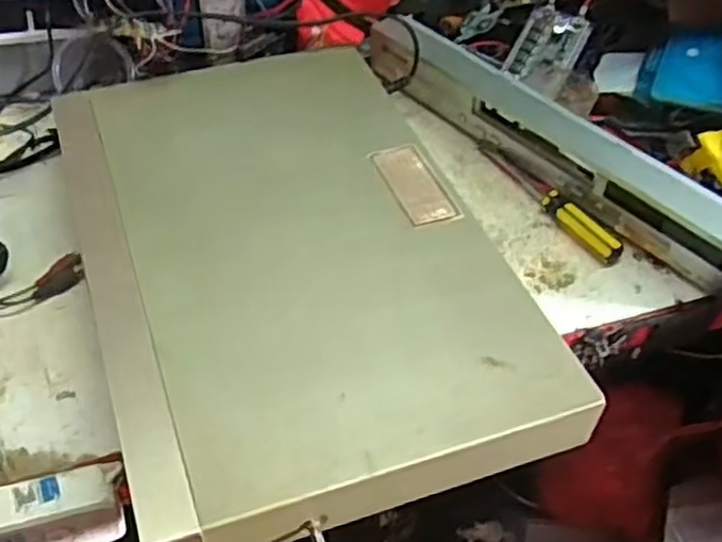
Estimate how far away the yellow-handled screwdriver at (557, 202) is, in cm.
61.3
